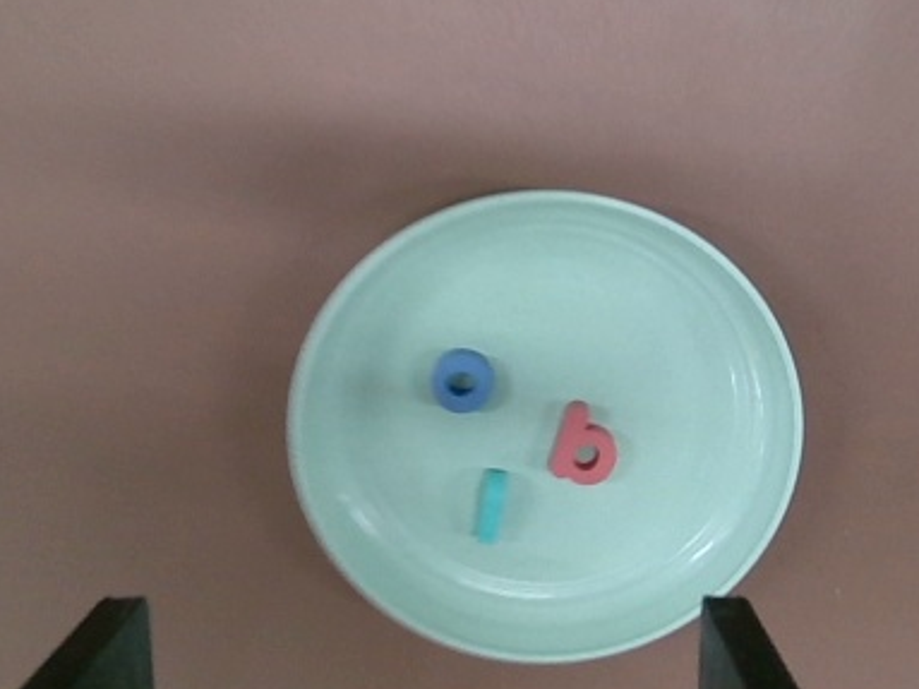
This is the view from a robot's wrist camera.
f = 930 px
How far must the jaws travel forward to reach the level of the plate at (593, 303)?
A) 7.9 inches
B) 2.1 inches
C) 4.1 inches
A)

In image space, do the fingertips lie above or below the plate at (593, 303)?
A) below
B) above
A)

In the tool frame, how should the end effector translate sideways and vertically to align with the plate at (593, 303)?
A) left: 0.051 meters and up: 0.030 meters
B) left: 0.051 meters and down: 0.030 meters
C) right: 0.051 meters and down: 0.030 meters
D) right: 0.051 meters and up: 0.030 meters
D)

